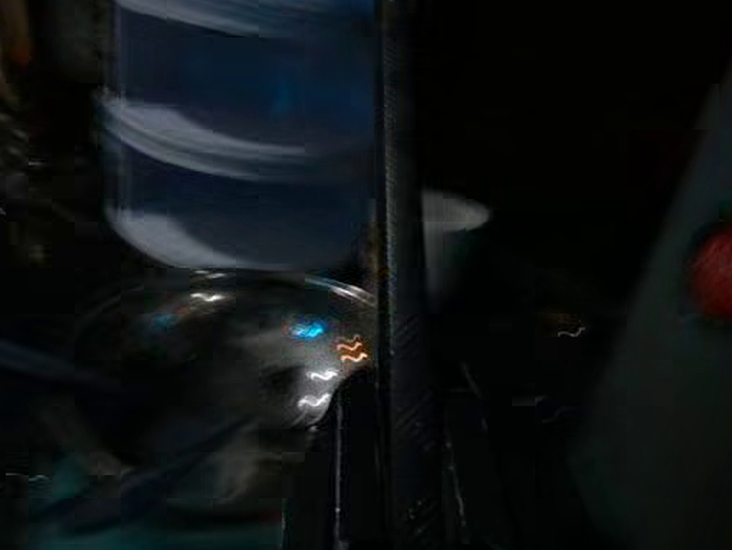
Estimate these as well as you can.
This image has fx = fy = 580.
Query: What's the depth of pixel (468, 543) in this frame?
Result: Roughly 2.7 inches.
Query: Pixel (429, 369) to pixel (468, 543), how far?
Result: ~1.0 inches
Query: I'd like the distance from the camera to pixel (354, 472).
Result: About 3.0 inches.
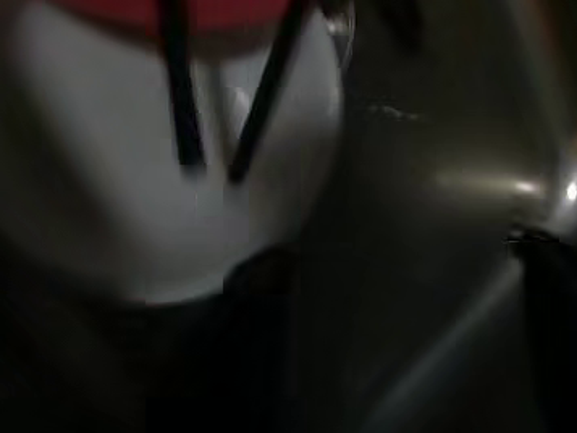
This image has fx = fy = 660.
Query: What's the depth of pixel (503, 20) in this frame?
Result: Roughly 13.4 inches.
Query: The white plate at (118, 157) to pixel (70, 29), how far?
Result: ~1.8 inches
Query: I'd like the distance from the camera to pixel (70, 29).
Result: About 8.4 inches.
